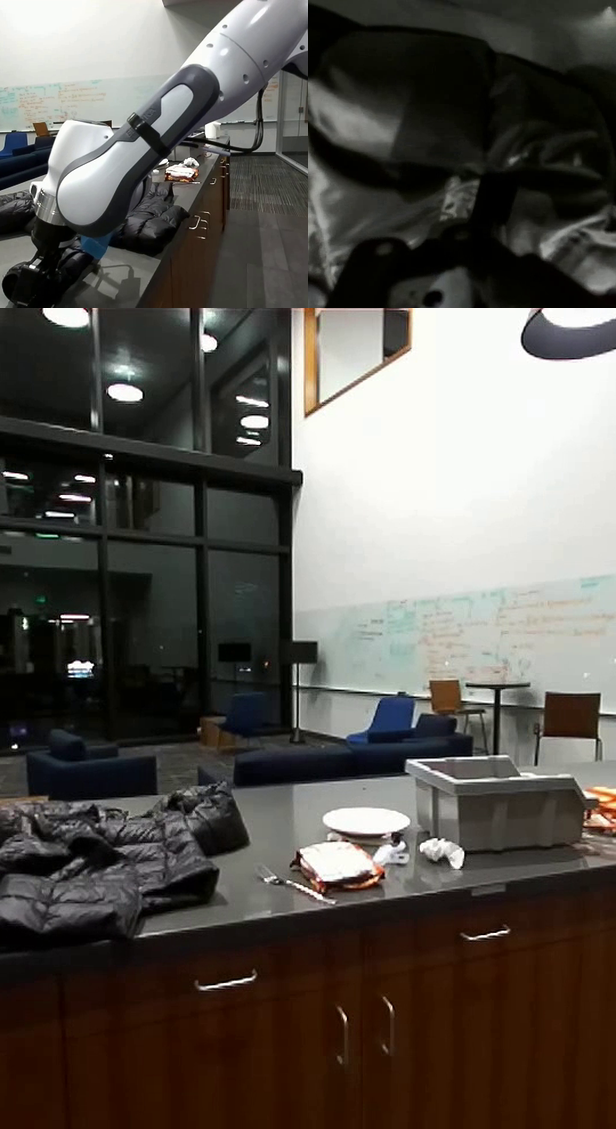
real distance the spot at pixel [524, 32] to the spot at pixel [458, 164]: 0.05 m
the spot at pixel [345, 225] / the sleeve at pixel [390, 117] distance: 0.04 m
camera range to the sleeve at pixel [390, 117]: 0.14 m
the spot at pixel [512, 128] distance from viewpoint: 0.15 m
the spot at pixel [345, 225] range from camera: 0.15 m
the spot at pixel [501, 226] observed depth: 0.14 m
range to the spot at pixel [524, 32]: 0.15 m
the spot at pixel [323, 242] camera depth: 0.16 m
